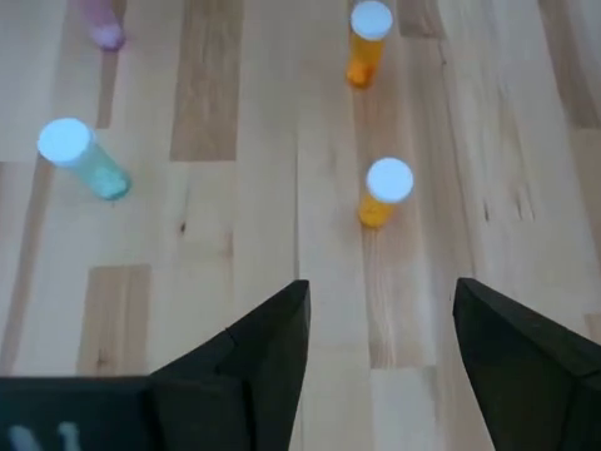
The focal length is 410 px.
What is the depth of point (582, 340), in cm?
7.1
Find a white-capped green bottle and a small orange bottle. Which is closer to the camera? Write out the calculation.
White-capped green bottle: pixel (69, 148), depth ≈ 21.7 cm
Small orange bottle: pixel (372, 38), depth ≈ 26.6 cm
Comparison: 21.7 < 26.6
Answer: white-capped green bottle
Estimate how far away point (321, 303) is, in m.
0.27
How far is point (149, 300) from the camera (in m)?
0.26
